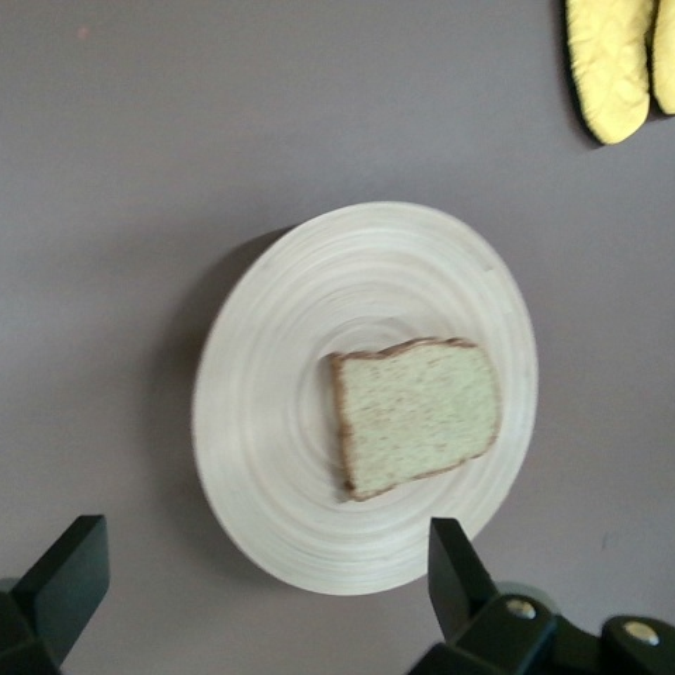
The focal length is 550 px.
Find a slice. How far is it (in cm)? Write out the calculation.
Location: (418, 401)
Edges: (406, 343), (429, 474)
Size in the image = √((429 − 406)² + (474 − 343)²) = 133 px
Physical size ≈ 11.0 cm
Depth = focal length × physical size / size in the image = 550 × 11.0 / 133 = 45.5 cm
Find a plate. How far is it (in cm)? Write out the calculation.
Location: (377, 274)
Edges: (364, 204), (364, 592)
Size in the image = 592 − 204 = 388 px
Physical size ≈ 30.2 cm
Depth = focal length × physical size / size in the image = 550 × 30.2 / 388 = 42.8 cm
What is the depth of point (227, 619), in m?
0.43
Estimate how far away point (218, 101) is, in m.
0.39
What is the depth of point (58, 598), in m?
0.12
